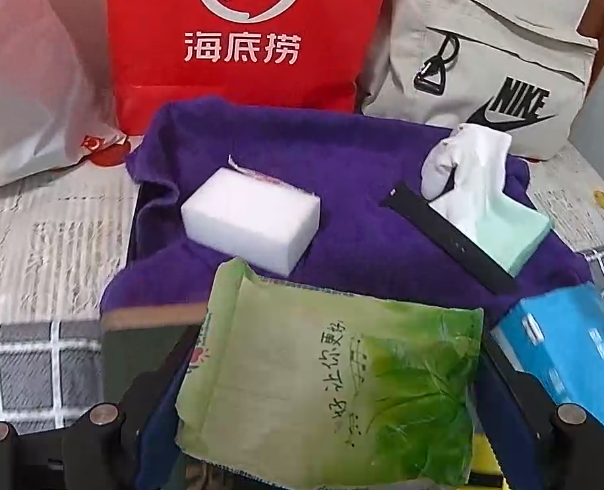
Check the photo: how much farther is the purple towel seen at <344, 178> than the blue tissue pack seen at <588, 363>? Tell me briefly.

About 149 mm further away.

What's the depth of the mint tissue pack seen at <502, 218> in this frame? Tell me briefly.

Around 312 mm.

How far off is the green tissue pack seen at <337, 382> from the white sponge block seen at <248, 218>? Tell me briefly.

Estimated: 177 mm.

